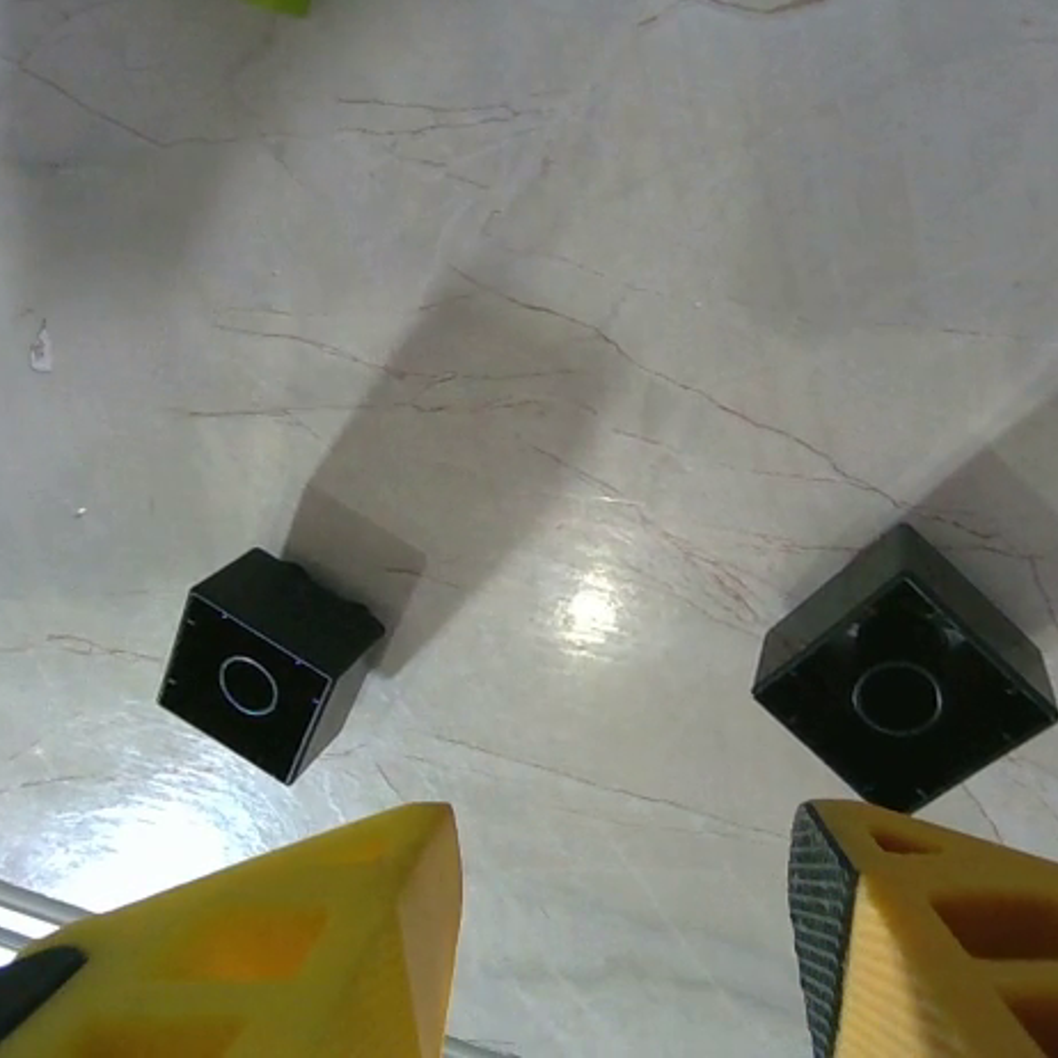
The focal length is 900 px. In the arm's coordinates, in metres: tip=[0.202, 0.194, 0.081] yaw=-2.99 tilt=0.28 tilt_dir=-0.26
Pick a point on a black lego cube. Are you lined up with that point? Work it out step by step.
Black lego cube: pixel (901, 674)
Going straight down, the gripper lands at: (730, 575)
Gap right in the image ≈ 0.029 m
Gap up in the image ≈ -0.004 m
Image right, in the arm's axes = (cos(yaw), sin(yaw)) = (cos(-2.99), sin(-2.99)) = (-0.989, -0.151)
Image up, in the arm's axes = (-sin(yaw), cos(yaw)) = (0.151, -0.989)
Move = gap right · image right + gap up · image up = 0.029 · (-0.989, -0.151) + (-0.004) · (0.151, -0.989) = (-0.029, 0.000) m
New position = tip + move = (0.202, 0.194) + (-0.029, 0.000) = (0.173, 0.194) m
Length of the move = √((-0.029)² + 0.000²) = 0.029 m
Lined up (within 0.02 m)? 0.029 ≥ 0.02, so no
